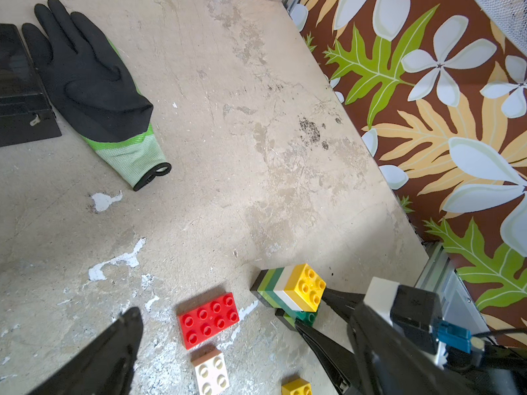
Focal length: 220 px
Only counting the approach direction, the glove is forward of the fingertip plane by 8.8 inches.
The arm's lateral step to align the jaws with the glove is 7.3 inches to the left.
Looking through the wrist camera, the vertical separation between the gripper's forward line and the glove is 2.5 inches up.
